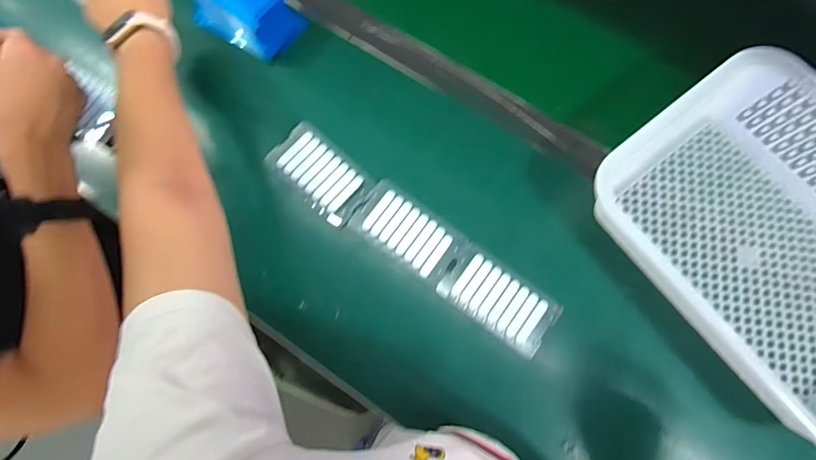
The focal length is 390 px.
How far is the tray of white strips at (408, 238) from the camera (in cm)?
44.0
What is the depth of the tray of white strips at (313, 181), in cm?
46.7
